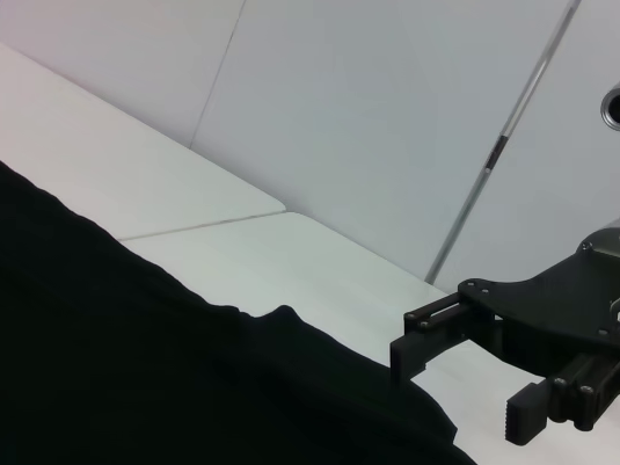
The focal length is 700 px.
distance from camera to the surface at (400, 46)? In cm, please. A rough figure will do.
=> approx. 86 cm
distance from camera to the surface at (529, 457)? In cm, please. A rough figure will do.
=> approx. 55 cm
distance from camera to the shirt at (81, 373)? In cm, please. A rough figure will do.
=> approx. 40 cm
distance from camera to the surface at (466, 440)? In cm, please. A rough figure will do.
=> approx. 54 cm
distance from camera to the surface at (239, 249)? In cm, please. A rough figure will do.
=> approx. 71 cm
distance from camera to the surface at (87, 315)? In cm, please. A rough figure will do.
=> approx. 46 cm
